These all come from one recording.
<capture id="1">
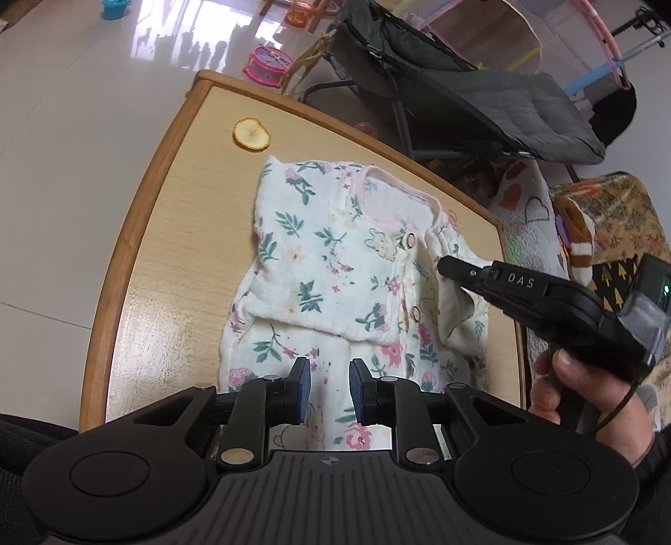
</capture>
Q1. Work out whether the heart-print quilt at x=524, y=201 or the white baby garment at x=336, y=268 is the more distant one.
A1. heart-print quilt

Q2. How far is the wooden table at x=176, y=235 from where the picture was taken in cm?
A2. 20.1

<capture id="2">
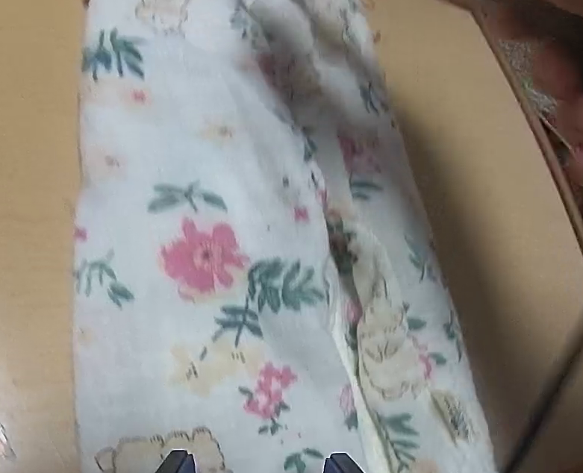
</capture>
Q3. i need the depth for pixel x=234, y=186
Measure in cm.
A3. 20.9

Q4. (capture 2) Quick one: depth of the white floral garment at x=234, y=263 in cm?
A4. 20.2

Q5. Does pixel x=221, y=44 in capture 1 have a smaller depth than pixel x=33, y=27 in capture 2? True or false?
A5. False.

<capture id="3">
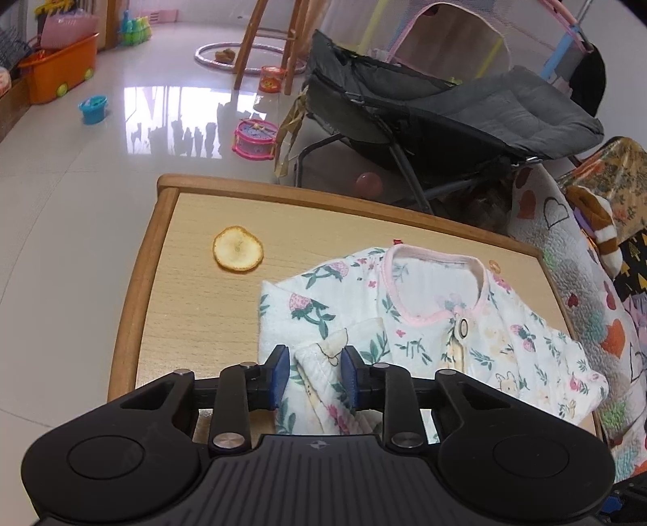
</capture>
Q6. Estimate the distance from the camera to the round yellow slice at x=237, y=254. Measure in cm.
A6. 21.3

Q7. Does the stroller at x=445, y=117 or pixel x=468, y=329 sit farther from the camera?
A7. stroller at x=445, y=117

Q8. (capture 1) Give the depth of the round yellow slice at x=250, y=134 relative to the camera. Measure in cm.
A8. 25.7

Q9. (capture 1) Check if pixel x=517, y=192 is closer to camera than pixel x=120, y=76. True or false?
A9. False.

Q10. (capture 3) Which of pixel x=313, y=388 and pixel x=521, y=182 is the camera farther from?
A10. pixel x=521, y=182

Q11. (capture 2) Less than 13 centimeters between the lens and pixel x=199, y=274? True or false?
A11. False.

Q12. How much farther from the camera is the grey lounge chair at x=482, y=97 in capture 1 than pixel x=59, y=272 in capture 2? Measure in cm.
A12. 65.3

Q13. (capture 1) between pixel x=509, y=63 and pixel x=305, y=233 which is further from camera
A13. pixel x=509, y=63

